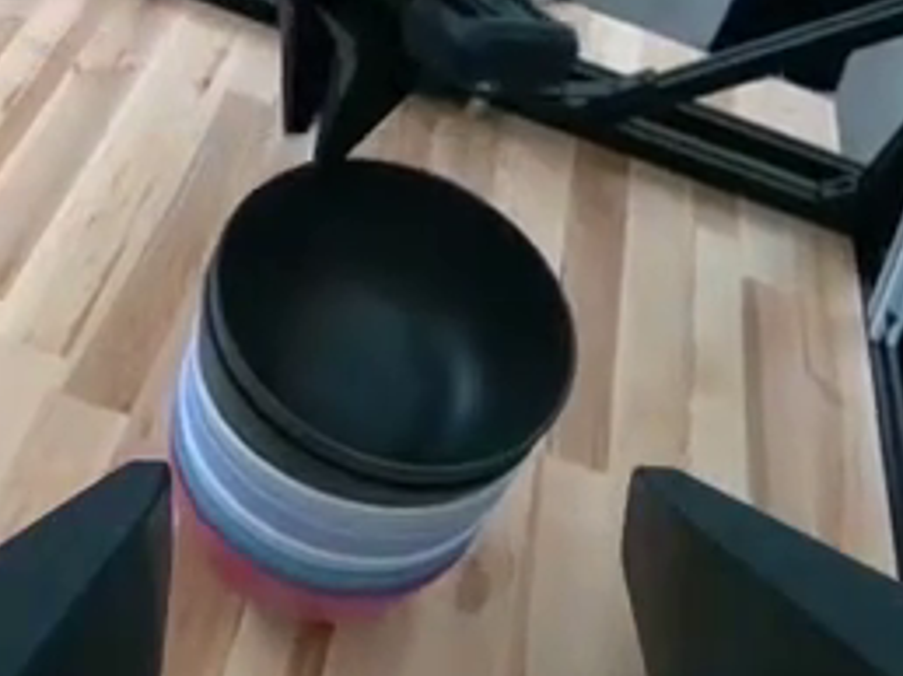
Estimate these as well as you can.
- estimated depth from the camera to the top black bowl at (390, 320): 445 mm
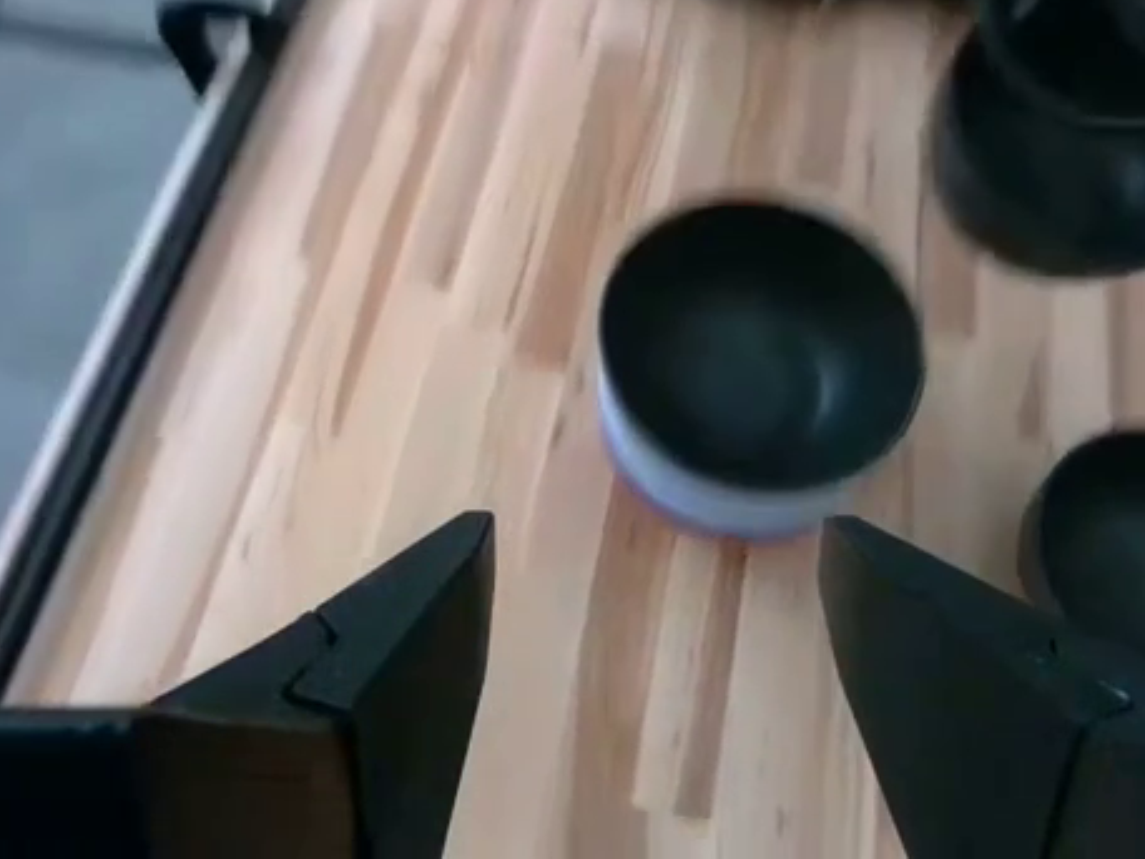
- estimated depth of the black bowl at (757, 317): 398 mm
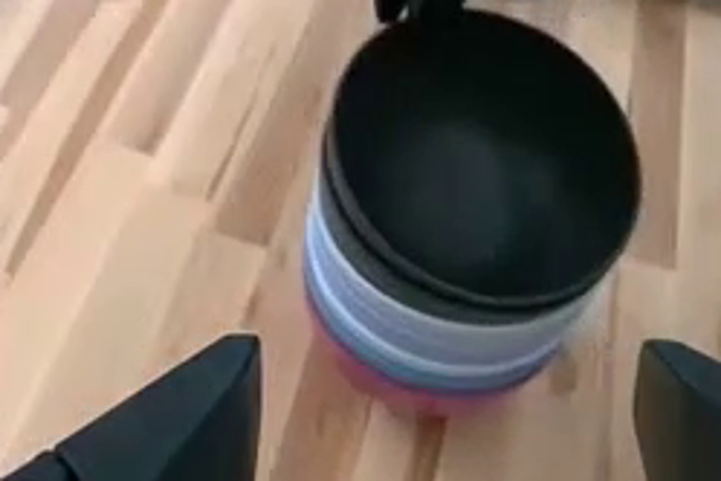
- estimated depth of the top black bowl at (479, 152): 421 mm
